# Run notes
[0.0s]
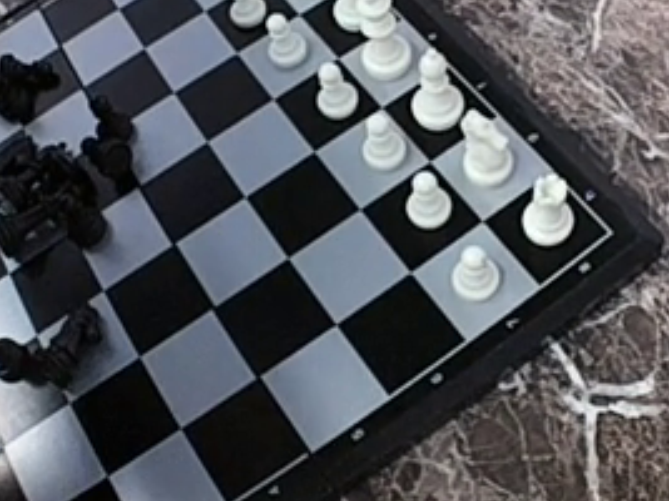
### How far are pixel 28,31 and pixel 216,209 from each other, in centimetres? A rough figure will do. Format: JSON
{"estimate_cm": 15}

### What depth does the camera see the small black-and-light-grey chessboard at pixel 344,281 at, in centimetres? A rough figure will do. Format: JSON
{"estimate_cm": 30}

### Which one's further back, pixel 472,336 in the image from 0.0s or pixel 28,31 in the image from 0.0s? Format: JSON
{"estimate": "pixel 28,31 in the image from 0.0s"}

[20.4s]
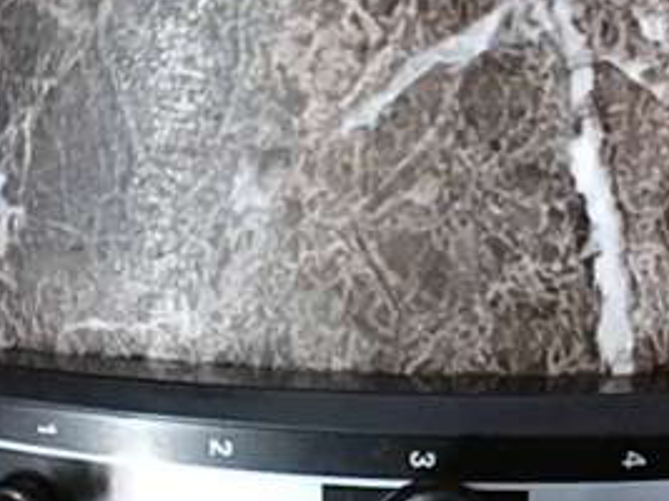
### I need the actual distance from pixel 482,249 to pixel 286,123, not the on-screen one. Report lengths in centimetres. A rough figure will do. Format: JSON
{"estimate_cm": 4}

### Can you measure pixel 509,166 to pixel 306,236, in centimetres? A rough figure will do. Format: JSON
{"estimate_cm": 4}

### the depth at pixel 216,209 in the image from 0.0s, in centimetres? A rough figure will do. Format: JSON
{"estimate_cm": 32}

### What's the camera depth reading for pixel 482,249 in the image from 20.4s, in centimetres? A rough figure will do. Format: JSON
{"estimate_cm": 14}

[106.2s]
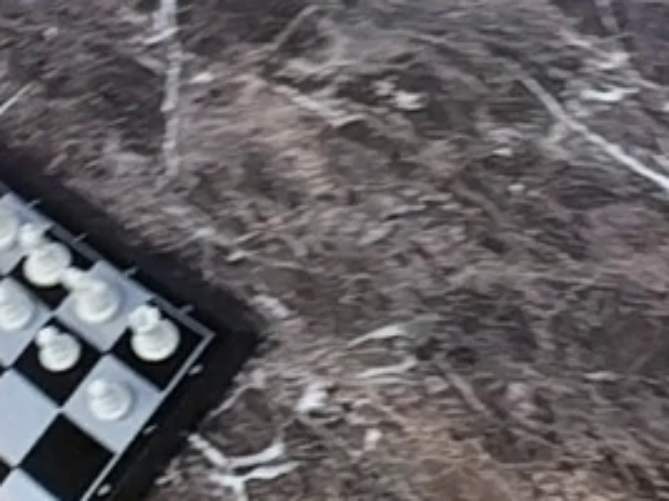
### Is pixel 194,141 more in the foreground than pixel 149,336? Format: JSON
{"estimate": false}

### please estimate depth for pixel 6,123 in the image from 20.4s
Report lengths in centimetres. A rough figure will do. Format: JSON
{"estimate_cm": 16}

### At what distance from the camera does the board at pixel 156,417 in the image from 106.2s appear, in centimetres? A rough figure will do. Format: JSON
{"estimate_cm": 35}

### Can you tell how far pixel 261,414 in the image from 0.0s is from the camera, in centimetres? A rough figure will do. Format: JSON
{"estimate_cm": 29}

